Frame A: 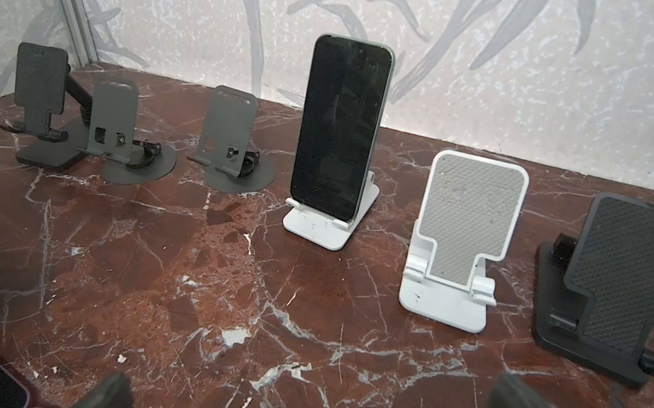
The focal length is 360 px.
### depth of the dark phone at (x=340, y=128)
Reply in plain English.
Its depth is about 31.3 cm.

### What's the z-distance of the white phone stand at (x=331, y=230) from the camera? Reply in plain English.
Somewhere near 34.8 cm.

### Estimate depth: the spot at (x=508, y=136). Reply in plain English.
I'd say 52.6 cm.

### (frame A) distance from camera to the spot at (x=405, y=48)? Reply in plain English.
About 51.2 cm.

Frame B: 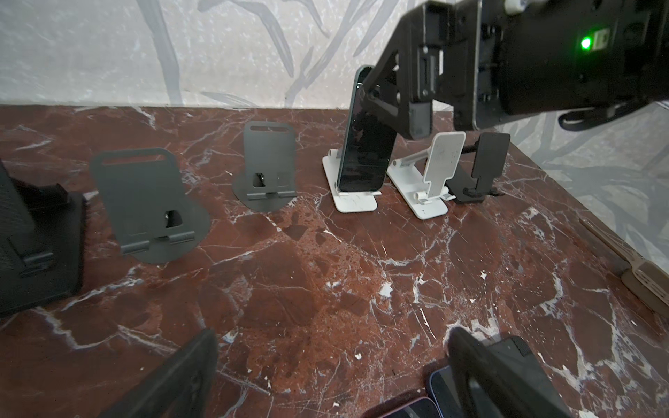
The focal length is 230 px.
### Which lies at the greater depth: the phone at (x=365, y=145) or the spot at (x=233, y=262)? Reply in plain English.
Looks like the phone at (x=365, y=145).

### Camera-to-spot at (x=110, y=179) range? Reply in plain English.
Somewhere near 18.7 cm.

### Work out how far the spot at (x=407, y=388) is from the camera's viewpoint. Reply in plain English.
About 22.6 cm.

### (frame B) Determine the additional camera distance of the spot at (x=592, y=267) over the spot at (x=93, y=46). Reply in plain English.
It's 7.1 cm deeper.

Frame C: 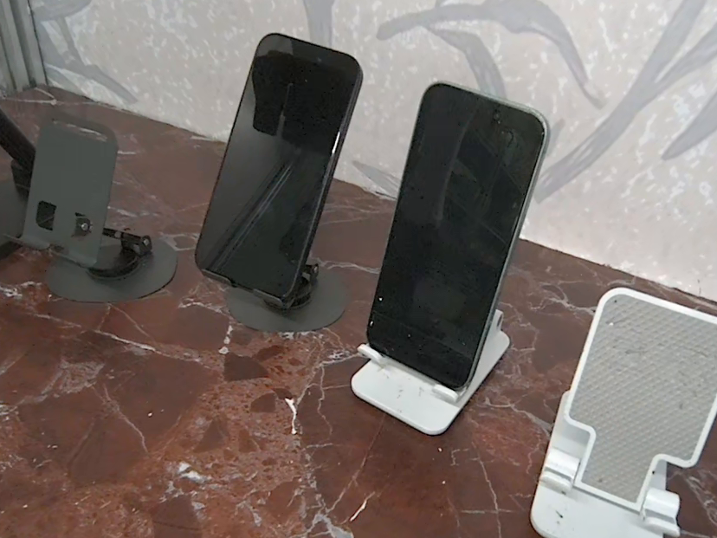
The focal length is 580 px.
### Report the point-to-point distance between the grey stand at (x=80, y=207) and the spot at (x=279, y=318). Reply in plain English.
Just about 13.7 cm.

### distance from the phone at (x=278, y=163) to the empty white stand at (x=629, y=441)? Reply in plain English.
Estimated: 25.4 cm.

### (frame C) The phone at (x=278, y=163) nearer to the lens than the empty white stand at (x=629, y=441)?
No.

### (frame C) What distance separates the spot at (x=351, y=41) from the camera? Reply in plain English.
Looks like 59.2 cm.

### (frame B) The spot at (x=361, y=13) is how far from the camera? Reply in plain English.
That's 43.6 cm.

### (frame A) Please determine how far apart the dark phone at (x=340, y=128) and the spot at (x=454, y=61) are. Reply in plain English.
Roughly 27.9 cm in a straight line.

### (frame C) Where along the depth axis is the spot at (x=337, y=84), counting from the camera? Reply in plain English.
37.4 cm or so.

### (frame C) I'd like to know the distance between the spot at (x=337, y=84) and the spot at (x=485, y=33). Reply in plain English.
Around 21.7 cm.

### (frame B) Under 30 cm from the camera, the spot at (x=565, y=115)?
Yes.

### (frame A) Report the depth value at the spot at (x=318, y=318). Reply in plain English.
28.8 cm or so.

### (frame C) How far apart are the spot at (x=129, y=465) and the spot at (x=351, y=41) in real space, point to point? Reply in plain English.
42.5 cm or so.

